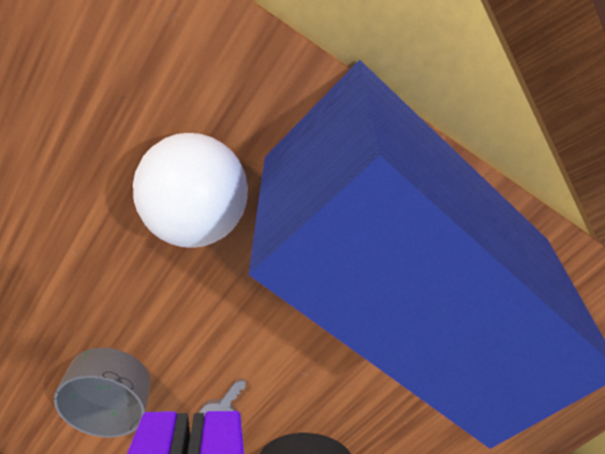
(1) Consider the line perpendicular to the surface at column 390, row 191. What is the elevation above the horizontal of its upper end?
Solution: ~90°
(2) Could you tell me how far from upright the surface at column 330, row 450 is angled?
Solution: ~1°
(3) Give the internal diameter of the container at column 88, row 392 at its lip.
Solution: ~39 millimetres
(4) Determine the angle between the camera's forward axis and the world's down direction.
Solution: ~32°
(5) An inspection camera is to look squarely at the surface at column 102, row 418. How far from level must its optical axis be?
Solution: ~3°
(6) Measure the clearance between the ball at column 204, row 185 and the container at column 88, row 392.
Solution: ~86 millimetres
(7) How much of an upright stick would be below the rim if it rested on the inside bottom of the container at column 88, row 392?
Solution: ~16 millimetres
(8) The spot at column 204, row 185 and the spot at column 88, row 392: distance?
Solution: ~156 millimetres
